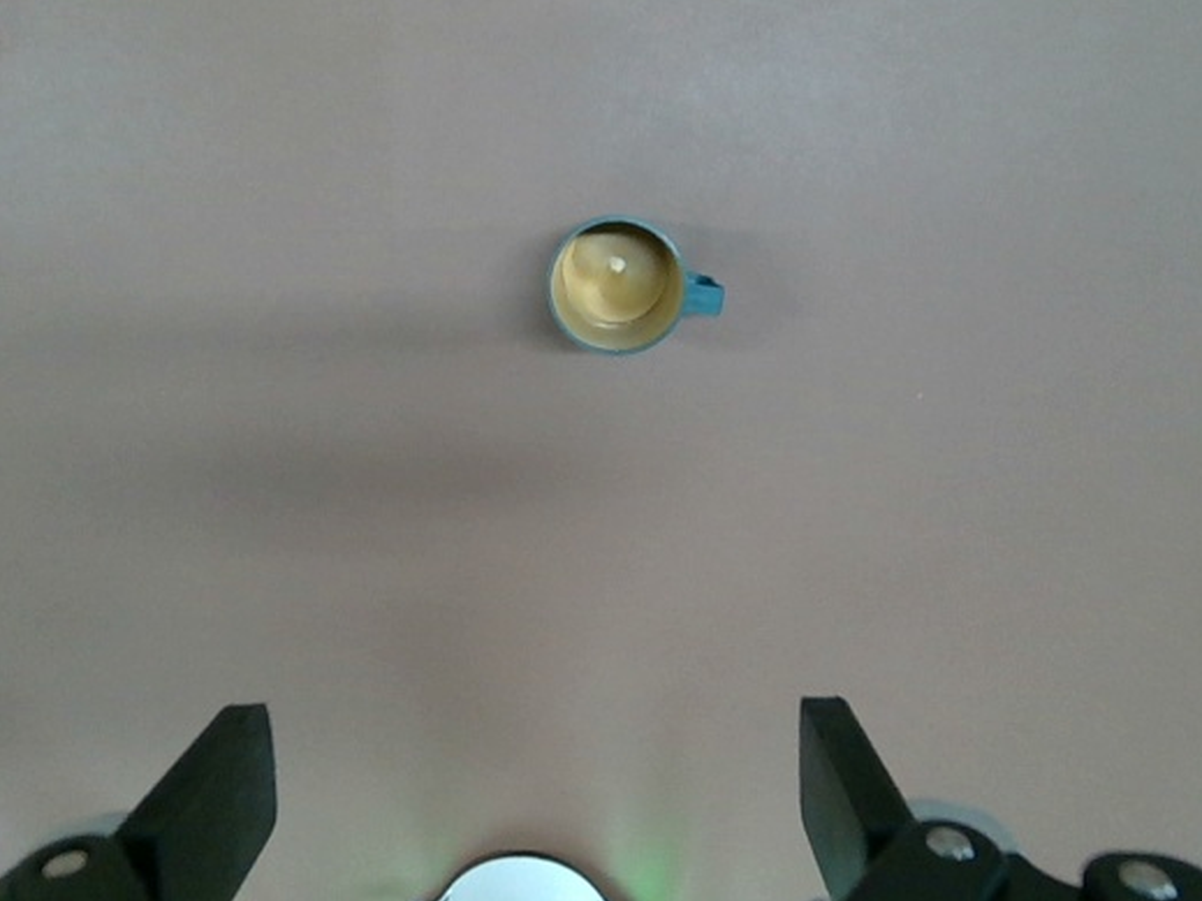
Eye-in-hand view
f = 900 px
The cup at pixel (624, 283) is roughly 9.0 cm across.
